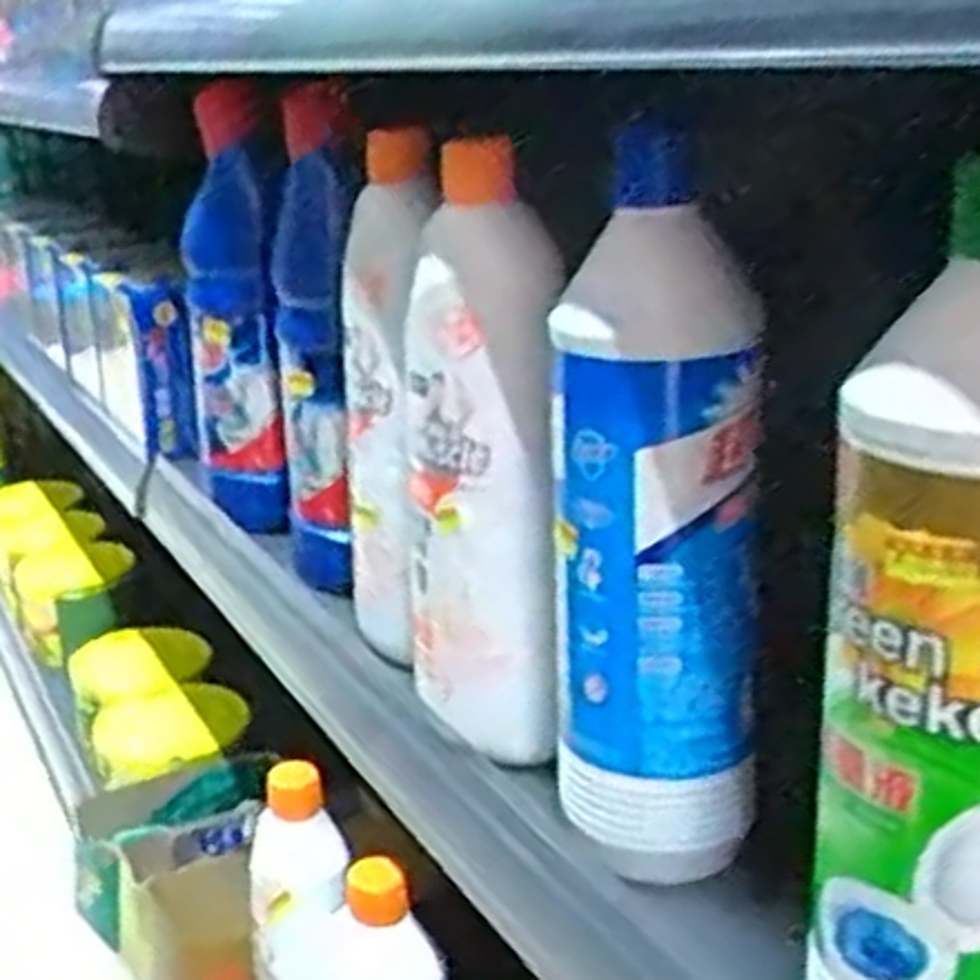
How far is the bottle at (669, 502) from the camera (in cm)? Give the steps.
Endpoints: (654, 117), (654, 883)
Actual size: about 26.9 cm
Apparent size = 883 - 117 = 766 px
Focal length: about 1380 px
Depth = focal length * actual size / apparent size = 1380 * 26.9 / 766 = 48.5 cm
